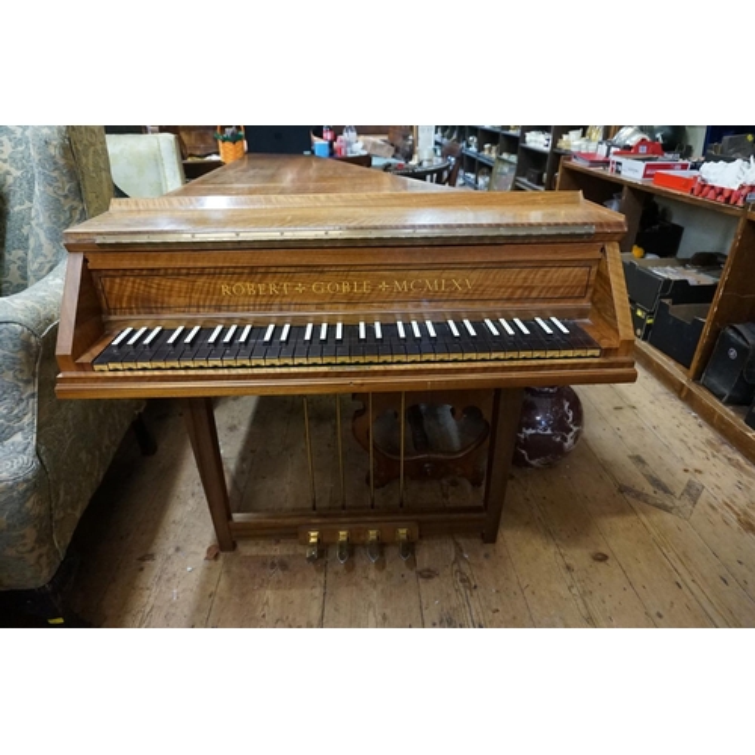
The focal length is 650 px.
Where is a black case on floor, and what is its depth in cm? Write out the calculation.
Pixel: (678, 329)
Endpoints: (671, 357), (686, 304)
Size in the image = sqrt((686 - 671)^2 + (357 - 304)^2) = 55 px
True size: about 17.8 cm
Depth = focal length * true size / size in the image = 650 * 17.8 / 55 = 210.4 cm
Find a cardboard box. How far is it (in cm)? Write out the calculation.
Pixel: (665, 284)
Endpoints: (624, 274), (714, 290)
Size in the image = sqrt((714 - 624)^2 + (290 - 274)^2) = 91 px
True size: about 30.6 cm
Depth = focal length * true size / size in the image = 650 * 30.6 / 91 = 218.6 cm
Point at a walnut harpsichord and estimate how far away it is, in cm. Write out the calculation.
Pixel: (346, 323)
Endpoints: (65, 310), (631, 332)
Size in the image = sqrt((631 - 65)^2 + (332 - 310)^2) = 566 px
True size: about 107.5 cm
Depth = focal length * true size / size in the image = 650 * 107.5 / 566 = 123.5 cm
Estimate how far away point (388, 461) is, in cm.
162.1
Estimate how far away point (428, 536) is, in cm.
155.8
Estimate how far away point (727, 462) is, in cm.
176.9
